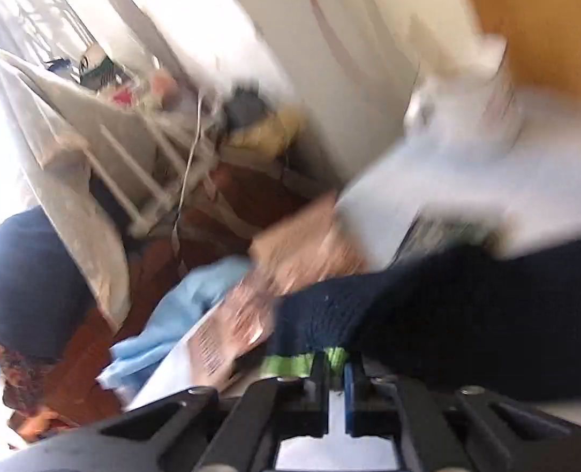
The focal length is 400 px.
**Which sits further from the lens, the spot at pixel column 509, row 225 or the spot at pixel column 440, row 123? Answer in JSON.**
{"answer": "spot at pixel column 440, row 123"}

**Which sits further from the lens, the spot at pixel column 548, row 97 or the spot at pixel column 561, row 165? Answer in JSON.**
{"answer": "spot at pixel column 548, row 97"}

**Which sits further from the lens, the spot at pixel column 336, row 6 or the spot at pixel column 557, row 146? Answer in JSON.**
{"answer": "spot at pixel column 336, row 6"}

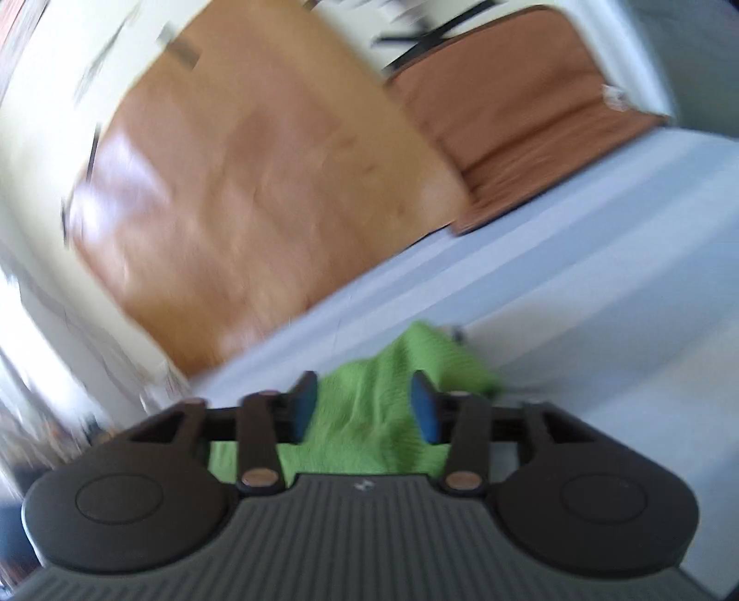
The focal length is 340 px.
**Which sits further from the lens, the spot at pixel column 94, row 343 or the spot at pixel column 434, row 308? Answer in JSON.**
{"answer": "spot at pixel column 94, row 343"}

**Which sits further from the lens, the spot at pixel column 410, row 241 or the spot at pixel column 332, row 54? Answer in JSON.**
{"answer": "spot at pixel column 410, row 241"}

